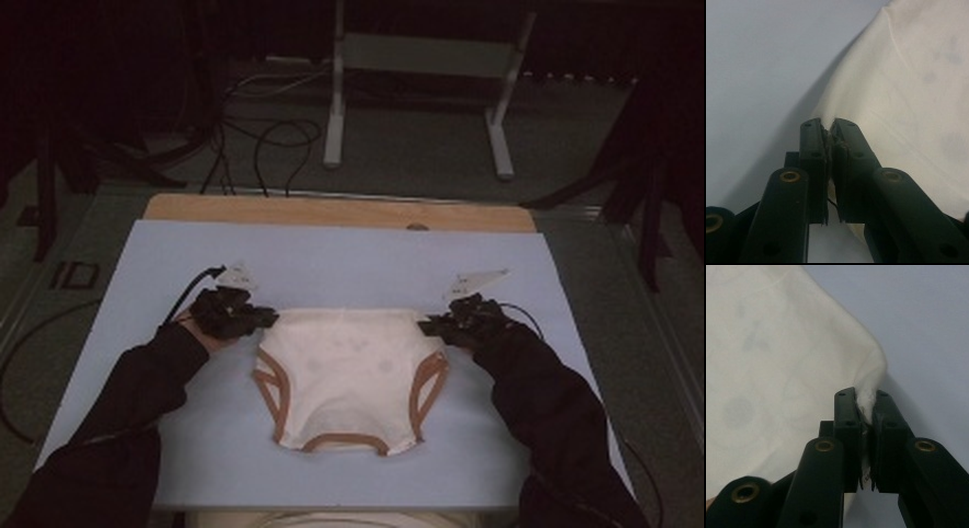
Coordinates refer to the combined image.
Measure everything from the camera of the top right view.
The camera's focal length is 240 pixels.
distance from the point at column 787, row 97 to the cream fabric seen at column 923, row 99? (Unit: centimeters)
It's about 9.8 centimeters.
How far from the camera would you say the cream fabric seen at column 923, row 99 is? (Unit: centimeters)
18.1 centimeters or so.
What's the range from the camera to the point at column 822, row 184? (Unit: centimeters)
Roughly 8.0 centimeters.
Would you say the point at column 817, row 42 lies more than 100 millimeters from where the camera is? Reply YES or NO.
YES.
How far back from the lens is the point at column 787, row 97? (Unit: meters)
0.165 meters from the camera.
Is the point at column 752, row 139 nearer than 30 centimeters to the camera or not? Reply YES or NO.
YES.
